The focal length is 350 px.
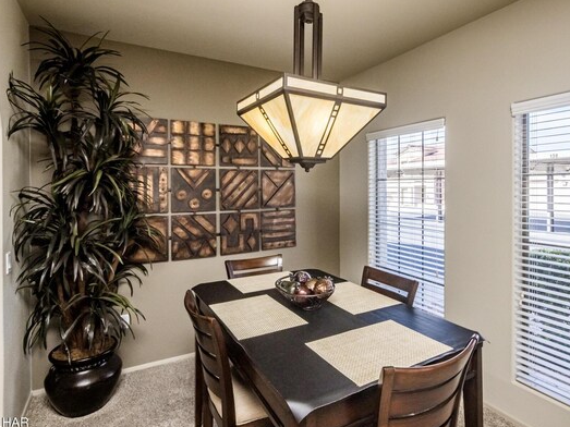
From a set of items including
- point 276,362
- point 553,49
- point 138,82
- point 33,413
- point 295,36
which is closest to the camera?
point 276,362

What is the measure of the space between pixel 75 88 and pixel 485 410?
3.79m

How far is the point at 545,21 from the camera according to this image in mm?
2046

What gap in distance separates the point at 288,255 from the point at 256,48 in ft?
6.65

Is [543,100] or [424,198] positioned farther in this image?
[424,198]

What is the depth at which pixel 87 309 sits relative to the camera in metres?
2.45

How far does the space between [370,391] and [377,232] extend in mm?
2448

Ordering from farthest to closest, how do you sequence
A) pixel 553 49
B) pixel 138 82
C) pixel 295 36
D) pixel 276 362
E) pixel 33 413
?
1. pixel 138 82
2. pixel 33 413
3. pixel 553 49
4. pixel 295 36
5. pixel 276 362

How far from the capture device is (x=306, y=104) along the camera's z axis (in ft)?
4.76

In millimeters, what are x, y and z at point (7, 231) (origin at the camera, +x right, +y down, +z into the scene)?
(-1615, 104, 2121)

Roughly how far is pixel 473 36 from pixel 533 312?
1.94 metres

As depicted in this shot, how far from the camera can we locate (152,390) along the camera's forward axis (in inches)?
108

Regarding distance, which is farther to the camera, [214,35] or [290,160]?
[214,35]

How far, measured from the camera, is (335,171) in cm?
404

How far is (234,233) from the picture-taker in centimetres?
343

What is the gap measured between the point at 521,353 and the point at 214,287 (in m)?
2.07

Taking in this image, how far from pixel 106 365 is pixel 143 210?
1190mm

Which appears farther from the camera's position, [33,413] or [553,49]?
[33,413]

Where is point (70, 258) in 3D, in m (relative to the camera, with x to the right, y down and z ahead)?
(-1.40, 0.30, 2.37)

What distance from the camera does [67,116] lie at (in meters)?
2.44

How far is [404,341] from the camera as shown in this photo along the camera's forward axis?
4.98ft

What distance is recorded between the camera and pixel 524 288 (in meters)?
2.23

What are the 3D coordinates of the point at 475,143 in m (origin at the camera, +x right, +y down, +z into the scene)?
(1.37, -0.51, 2.47)
